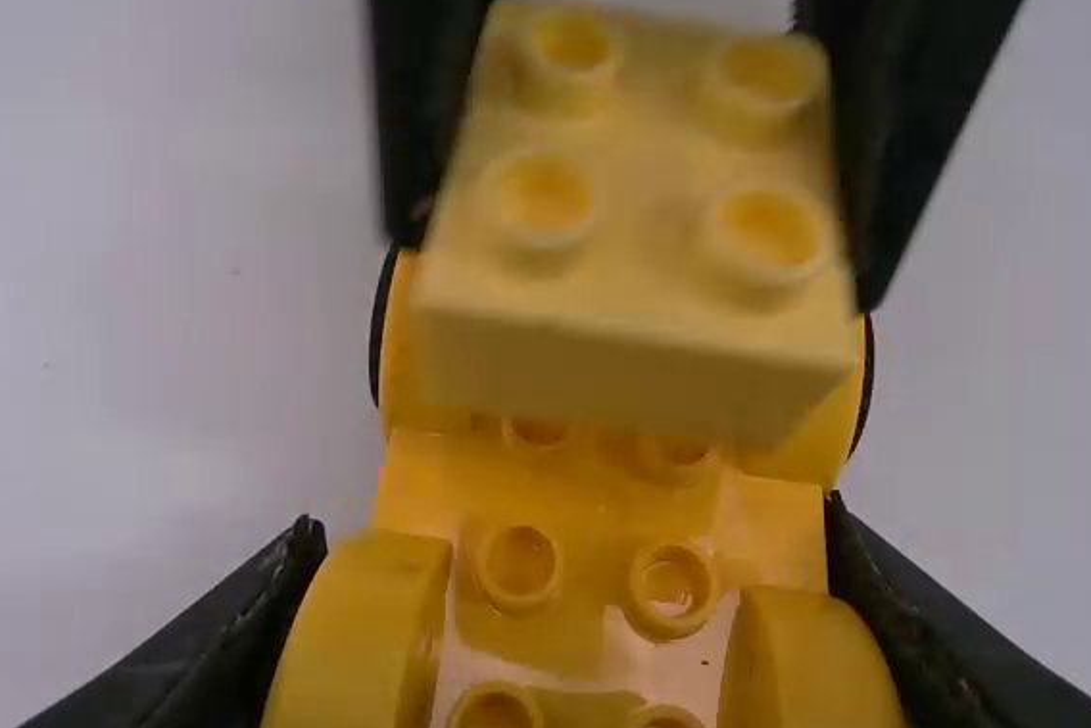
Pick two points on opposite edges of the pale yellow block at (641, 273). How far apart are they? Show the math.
Actual size ≈ 3.9 cm
Opposite edges: (624, 427), (672, 15)
Size in pixels = sqrt((672 - 624)^2 + (427 - 15)^2) = 415 px
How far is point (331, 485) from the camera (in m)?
0.107
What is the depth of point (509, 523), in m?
0.082
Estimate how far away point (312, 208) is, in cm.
13.3
